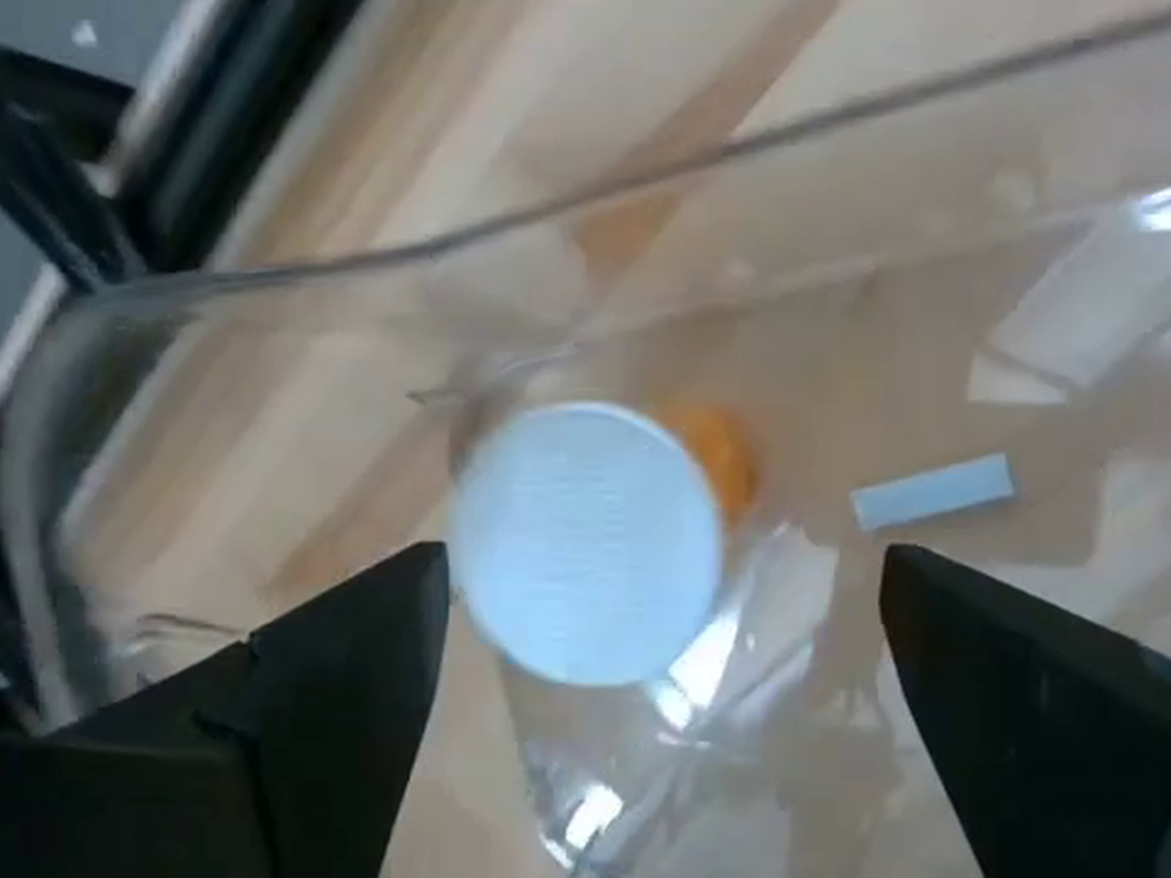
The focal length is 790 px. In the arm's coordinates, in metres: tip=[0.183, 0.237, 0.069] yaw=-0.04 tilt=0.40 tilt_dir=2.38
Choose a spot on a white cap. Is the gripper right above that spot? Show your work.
White cap: pixel (586, 537)
Spot straight below the gripper: (694, 569)
Offset right in the picture ≈ -0.017 m
Offset up in the picture ≈ 0.004 m
Picture right, in the arm's axes = (cos(yaw), sin(yaw)) = (cos(-0.04), sin(-0.04)) = (0.999, -0.040)
Picture up, in the arm's axes = (-sin(yaw), cos(yaw)) = (0.040, 0.999)
Move = offset right * picture right + offset up * picture up = -0.017 * (0.999, -0.040) + 0.004 * (0.040, 0.999) = (-0.017, 0.005) m
Target = tip + move = (0.183, 0.237) + (-0.017, 0.005) = (0.166, 0.242) m
Length of the move = sqrt((-0.017)^2 + 0.005^2) = 0.018 m
Lined up (within 0.02 m)? 0.018 < 0.02, so yes
